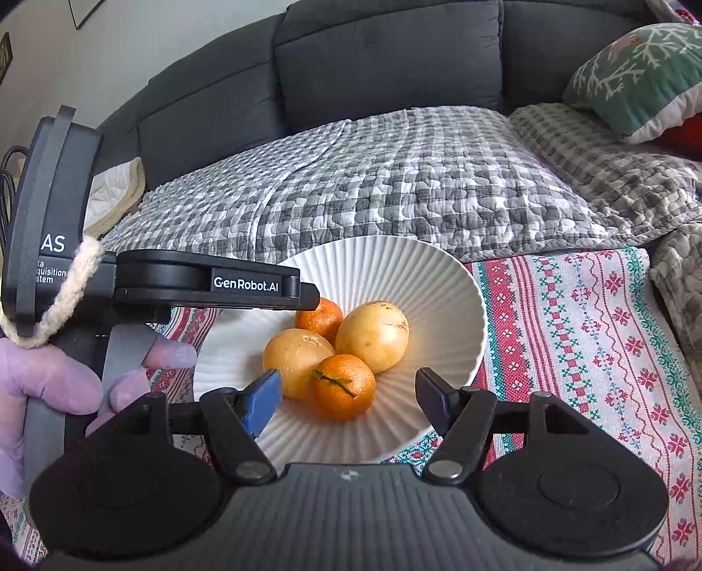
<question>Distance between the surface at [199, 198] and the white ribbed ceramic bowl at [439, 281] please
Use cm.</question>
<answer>The distance is about 44.1 cm.</answer>
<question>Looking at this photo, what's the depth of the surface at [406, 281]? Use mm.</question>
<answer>Somewhere near 247 mm.</answer>
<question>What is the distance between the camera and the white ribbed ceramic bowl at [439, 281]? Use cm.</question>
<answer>22.6 cm, roughly.</answer>
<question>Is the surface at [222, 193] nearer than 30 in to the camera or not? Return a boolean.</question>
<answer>true</answer>
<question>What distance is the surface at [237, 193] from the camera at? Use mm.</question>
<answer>That's 412 mm.</answer>
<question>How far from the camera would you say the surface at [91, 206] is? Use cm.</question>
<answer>Roughly 89.8 cm from the viewpoint.</answer>
